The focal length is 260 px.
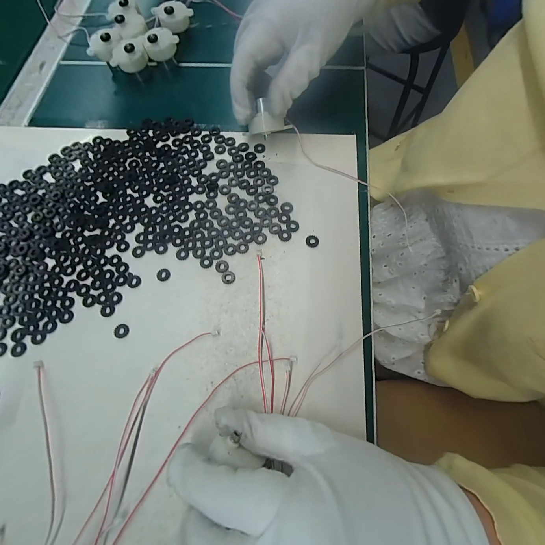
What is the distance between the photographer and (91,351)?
0.195m

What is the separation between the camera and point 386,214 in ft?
0.987

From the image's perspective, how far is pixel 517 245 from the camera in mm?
170

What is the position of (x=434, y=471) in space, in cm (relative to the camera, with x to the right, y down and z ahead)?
(9.3, 11.4, 15.1)

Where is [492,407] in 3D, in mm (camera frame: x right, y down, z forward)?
(240, 147, 288)

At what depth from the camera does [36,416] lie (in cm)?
18.6

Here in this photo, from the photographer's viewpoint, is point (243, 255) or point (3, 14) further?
point (3, 14)

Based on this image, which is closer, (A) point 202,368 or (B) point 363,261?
(A) point 202,368

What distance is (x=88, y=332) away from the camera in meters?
0.200

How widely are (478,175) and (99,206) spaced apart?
29.9 centimetres

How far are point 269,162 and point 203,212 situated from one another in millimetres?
77

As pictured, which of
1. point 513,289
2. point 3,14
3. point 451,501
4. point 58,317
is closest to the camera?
point 451,501

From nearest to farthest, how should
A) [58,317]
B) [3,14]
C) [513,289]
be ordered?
1. [513,289]
2. [58,317]
3. [3,14]

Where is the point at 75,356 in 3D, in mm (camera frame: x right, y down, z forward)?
(-145, 62, 194)

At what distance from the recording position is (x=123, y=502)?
6.40 inches

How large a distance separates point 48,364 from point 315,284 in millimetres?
206

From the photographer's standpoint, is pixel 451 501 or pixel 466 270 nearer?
pixel 451 501

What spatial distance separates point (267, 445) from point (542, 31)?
282 millimetres

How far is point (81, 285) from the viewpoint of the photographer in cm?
21.3

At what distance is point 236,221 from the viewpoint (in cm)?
22.7

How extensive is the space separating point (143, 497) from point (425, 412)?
10.90 inches

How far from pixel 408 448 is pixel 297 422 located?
6.25 inches

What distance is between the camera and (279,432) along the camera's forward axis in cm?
15.2
